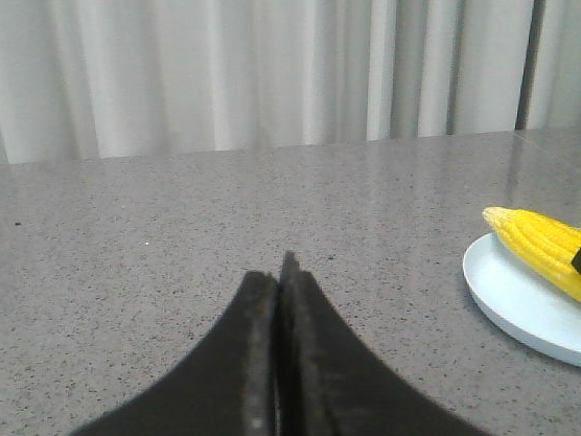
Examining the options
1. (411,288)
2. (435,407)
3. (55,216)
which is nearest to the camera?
(435,407)

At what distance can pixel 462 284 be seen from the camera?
44.5cm

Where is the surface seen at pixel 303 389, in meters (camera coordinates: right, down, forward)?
(0.002, 0.026, 0.080)

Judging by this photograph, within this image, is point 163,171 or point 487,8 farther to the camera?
point 487,8

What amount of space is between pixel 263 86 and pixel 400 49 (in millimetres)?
215

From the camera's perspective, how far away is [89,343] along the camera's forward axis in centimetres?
39.2

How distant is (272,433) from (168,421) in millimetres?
13

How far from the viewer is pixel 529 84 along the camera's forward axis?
2.685 ft

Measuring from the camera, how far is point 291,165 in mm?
719

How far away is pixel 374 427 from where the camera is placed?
0.064 meters

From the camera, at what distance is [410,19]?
0.753 m

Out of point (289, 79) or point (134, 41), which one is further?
point (289, 79)

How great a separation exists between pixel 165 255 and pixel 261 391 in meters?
0.448

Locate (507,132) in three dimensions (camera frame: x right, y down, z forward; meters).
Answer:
(0.345, -0.137, 0.821)

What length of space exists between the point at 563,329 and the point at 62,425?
1.147 feet

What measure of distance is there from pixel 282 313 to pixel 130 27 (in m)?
0.697

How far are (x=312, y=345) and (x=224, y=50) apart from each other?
0.700m

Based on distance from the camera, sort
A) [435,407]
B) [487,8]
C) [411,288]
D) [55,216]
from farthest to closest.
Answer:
[487,8], [55,216], [411,288], [435,407]

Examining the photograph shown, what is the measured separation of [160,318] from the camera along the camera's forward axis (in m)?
0.417

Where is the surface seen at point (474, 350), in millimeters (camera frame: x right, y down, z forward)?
(130, 93, 373)

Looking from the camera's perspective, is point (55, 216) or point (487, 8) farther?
point (487, 8)

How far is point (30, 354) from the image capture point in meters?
0.383

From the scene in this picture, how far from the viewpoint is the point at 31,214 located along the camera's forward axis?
599mm
